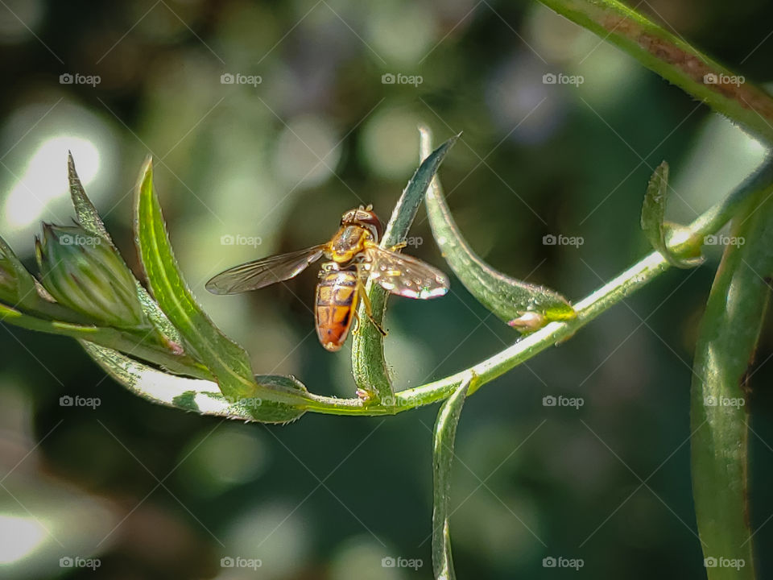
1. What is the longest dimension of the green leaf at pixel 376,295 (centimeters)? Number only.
1.2
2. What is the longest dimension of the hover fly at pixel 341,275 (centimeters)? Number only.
1.2
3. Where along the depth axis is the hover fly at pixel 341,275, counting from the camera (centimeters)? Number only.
6.2
